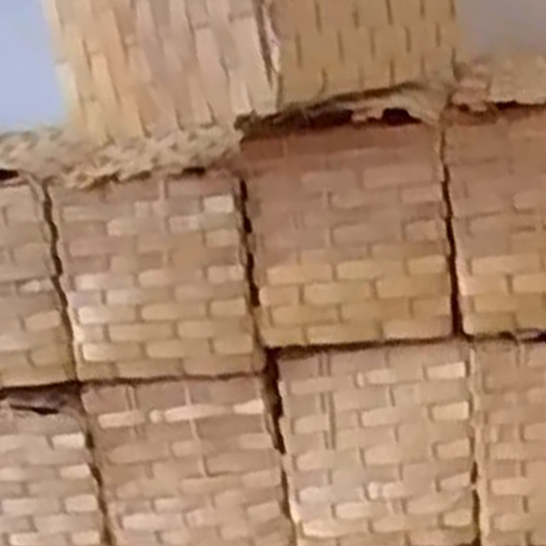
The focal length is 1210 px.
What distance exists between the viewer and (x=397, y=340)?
44.24 inches

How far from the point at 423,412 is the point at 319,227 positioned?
0.205 meters

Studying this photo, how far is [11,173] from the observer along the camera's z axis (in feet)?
3.795

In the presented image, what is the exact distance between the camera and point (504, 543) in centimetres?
114.5

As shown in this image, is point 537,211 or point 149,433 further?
point 149,433

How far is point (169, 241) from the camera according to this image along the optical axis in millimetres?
1110

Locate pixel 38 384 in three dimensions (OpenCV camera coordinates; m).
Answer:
(-0.232, 0.110, 1.199)

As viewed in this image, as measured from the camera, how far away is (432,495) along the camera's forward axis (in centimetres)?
114.2

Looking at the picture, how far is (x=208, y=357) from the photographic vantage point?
114.9 cm

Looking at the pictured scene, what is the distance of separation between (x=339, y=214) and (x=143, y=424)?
0.957 ft

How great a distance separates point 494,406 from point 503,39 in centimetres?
51.2

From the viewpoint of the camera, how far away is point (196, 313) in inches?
44.68

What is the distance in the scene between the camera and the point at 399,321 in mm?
1110

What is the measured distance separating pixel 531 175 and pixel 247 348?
0.309 meters

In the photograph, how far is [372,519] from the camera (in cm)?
115.9

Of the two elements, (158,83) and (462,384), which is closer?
(158,83)

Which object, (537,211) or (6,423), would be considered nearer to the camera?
(537,211)

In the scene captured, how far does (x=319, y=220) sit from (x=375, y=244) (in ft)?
0.180

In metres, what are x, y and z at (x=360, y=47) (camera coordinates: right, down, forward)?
(0.077, -0.198, 1.082)

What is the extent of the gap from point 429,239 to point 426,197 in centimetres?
3.8

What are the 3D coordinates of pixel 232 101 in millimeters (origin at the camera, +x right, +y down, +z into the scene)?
(-32, -134, 968)
